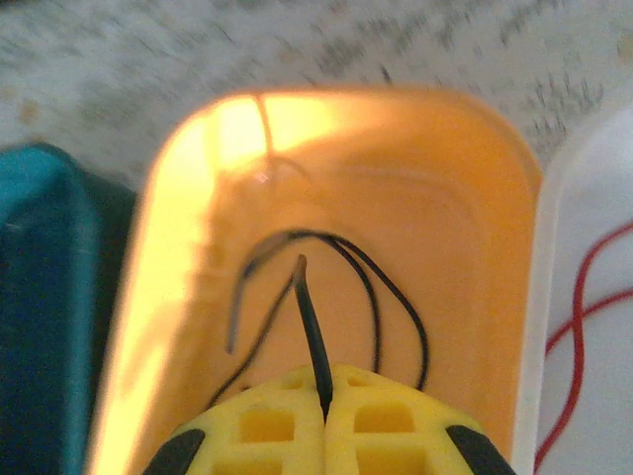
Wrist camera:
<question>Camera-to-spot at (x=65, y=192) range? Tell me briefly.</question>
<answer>Roughly 260 mm.</answer>
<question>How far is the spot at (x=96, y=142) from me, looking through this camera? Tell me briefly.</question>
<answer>The spot at (x=96, y=142) sits about 285 mm away.</answer>
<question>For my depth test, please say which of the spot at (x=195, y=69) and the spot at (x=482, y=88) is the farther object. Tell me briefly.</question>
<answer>The spot at (x=195, y=69), by depth.</answer>
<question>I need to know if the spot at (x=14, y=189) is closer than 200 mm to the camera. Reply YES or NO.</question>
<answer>NO.</answer>
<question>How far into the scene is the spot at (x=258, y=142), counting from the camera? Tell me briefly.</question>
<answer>I'd estimate 191 mm.</answer>
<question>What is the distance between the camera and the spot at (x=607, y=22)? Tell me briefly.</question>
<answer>About 180 mm from the camera.</answer>
